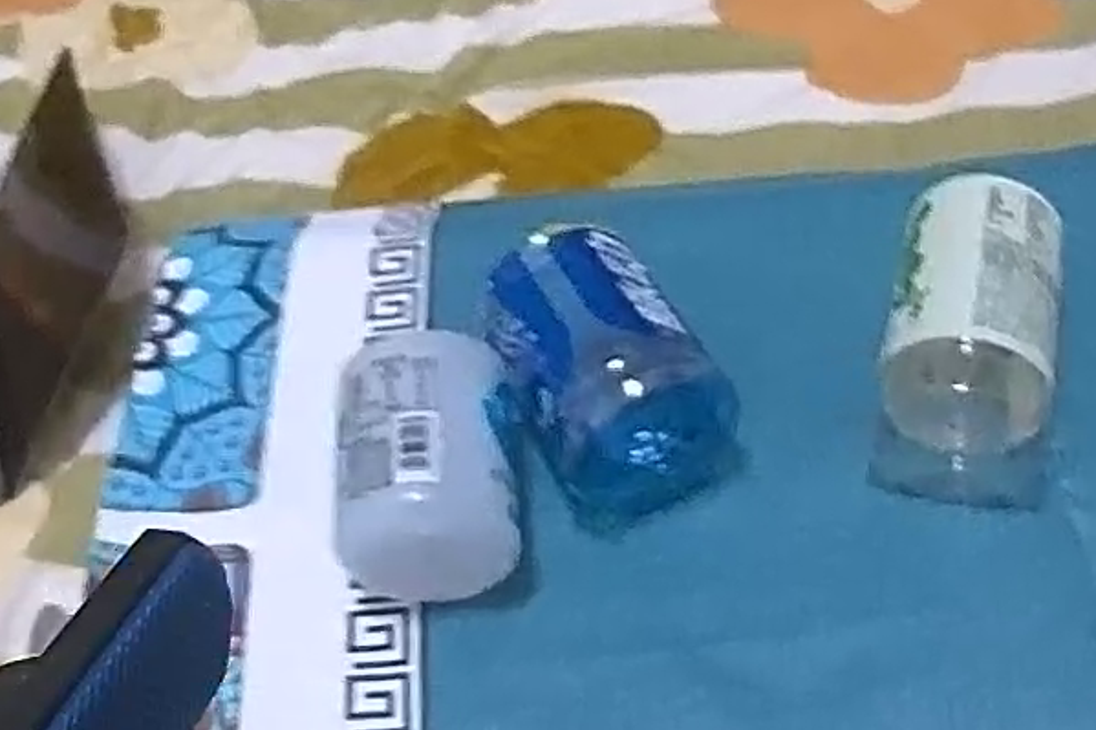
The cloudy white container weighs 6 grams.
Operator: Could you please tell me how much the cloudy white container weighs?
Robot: It weighs 6 grams.
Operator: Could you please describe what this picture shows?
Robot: Three containers, one cloudy white, one blue and one clear with a pale label, are on a teal cloth with a patterned border, with a floral and striped fabric behind it and parts of a gripper at the left edge.
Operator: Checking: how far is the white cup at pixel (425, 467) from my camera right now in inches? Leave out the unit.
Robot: 13.1
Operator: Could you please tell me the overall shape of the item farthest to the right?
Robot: It is roughly cylindrical.
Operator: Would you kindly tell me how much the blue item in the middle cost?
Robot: I'm sorry, but I can't tell its price from the photo.
